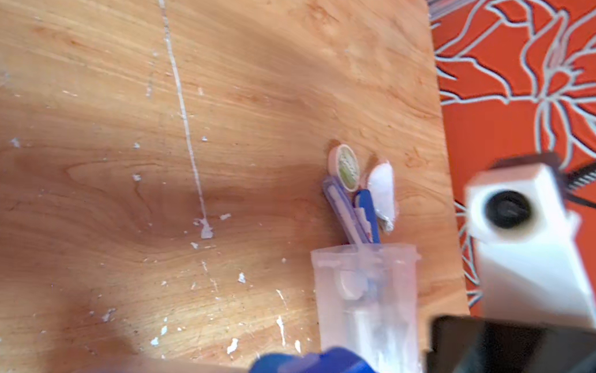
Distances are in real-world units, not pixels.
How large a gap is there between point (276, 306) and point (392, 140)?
0.299 m

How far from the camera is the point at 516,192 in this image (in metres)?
0.192

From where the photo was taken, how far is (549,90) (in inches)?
28.13

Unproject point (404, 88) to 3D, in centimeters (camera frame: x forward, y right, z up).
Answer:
(58.9, 14.2, 12.3)

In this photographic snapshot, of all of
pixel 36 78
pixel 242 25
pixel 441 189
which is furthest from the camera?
pixel 441 189

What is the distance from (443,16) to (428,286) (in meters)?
0.514

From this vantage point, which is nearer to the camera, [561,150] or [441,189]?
[441,189]

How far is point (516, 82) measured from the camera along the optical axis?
0.742m

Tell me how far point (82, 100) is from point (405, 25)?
536 millimetres

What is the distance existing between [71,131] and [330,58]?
11.70 inches

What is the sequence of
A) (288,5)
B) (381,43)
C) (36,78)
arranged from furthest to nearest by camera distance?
(381,43) > (288,5) > (36,78)

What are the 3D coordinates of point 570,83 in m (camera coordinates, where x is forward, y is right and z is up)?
(0.698, 0.416, 0.143)

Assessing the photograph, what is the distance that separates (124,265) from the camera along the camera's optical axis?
19.8cm

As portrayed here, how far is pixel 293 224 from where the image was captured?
328 millimetres

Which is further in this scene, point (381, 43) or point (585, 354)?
point (381, 43)

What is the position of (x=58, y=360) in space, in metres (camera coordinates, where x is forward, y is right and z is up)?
(0.161, -0.113, -0.076)

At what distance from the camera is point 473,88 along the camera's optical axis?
77.9 centimetres

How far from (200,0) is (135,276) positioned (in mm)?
192

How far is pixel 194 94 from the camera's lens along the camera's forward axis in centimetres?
26.5

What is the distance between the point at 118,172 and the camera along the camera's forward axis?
20.8 cm

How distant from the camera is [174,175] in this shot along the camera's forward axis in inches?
9.37

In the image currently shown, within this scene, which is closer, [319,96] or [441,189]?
[319,96]

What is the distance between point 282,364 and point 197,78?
0.690ft
